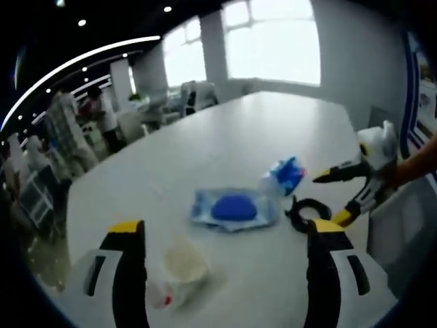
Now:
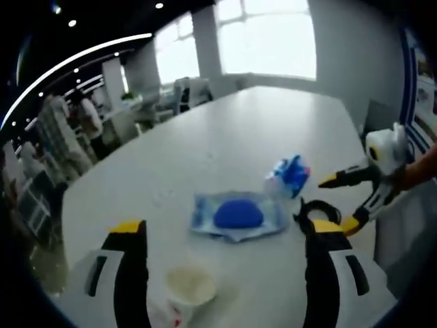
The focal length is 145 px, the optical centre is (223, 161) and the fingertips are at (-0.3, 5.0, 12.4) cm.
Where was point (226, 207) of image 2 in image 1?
[223, 201]
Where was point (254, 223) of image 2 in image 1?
[248, 216]
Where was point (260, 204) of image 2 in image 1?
[255, 200]
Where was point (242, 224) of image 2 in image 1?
[237, 216]
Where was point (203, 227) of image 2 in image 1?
[201, 217]
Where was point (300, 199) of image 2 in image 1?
[293, 197]
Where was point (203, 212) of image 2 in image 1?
[202, 205]
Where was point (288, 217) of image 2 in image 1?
[279, 212]
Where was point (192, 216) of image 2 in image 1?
[191, 208]
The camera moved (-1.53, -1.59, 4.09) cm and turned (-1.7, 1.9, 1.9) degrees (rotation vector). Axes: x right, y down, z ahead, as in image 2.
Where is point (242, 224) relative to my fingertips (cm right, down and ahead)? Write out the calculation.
Same point in image 1: (237, 216)
Lens distortion: too large to triangulate
Depth by eye ≈ 28.7 cm
Right of the camera ≈ 4.0 cm
Down from the camera ≈ 13.5 cm
Offset = (right, down, depth) − fingertips = (4.0, 13.5, 28.7) − (-0.3, 5.0, 12.4) = (4.3, 8.5, 16.3) cm
Would the fingertips close on that exact spot? no
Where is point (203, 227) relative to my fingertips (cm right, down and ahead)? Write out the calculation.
Same point in image 1: (201, 217)
Lens distortion: too large to triangulate
Depth by eye ≈ 29.2 cm
Right of the camera ≈ -4.5 cm
Down from the camera ≈ 14.4 cm
Offset = (right, down, depth) − fingertips = (-4.5, 14.4, 29.2) − (-0.3, 5.0, 12.4) = (-4.2, 9.4, 16.8) cm
Would the fingertips close on that exact spot? no
